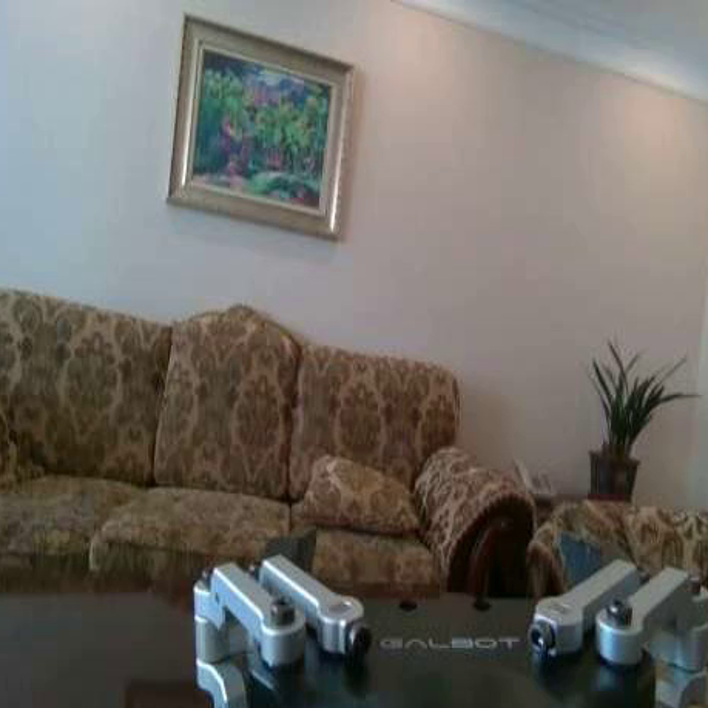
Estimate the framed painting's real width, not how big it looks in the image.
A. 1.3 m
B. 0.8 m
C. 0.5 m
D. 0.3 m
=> B.
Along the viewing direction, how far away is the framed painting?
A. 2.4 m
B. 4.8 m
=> A.
